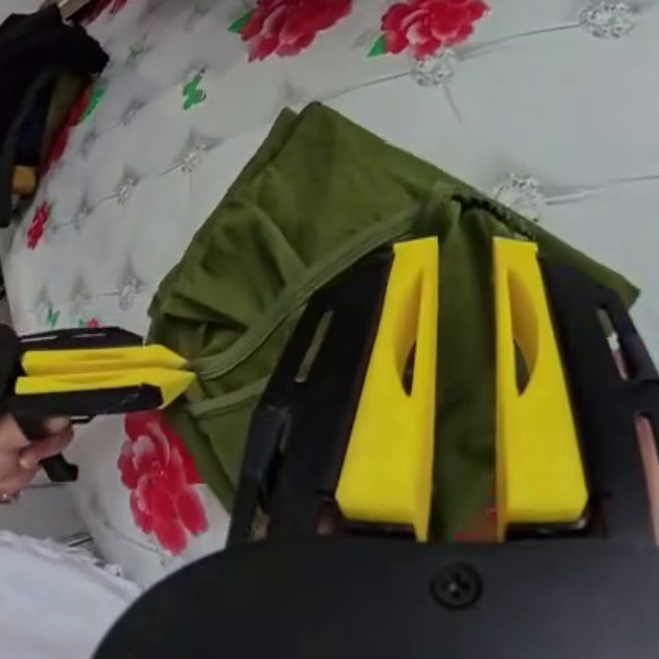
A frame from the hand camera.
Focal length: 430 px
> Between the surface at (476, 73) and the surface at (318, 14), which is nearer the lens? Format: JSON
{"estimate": "surface at (476, 73)"}
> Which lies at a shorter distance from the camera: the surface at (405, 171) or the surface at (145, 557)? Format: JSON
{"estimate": "surface at (405, 171)"}
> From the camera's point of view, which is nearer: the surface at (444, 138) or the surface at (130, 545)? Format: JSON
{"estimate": "surface at (444, 138)"}
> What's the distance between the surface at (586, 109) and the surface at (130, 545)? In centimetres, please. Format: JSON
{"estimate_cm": 54.6}
